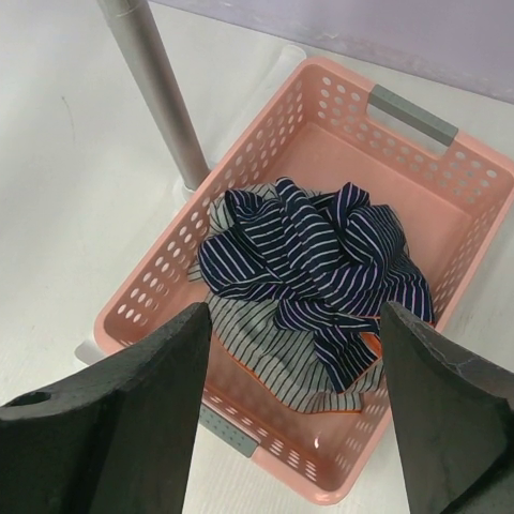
(1) Is the gripper positioned right of where the pink basket near x=447, y=171 is? Return a boolean.
Solution: false
(2) What horizontal direction, left or right, takes the pink basket near x=447, y=171 to the navy striped underwear near x=318, y=257 in this picture?
Solution: left
(3) In the picture, does the path from the pink basket near x=447, y=171 to the navy striped underwear near x=318, y=257 go down or up?
Solution: down
(4) In the direction the gripper is pointing, would moving 0.3 m take the fingertips beyond the pink basket near x=447, y=171? Return a boolean.
Solution: true
(5) Looking at this image, if the gripper moves 0.16 m forward, will the fingertips travel beyond the navy striped underwear near x=318, y=257? Return a boolean.
Solution: true
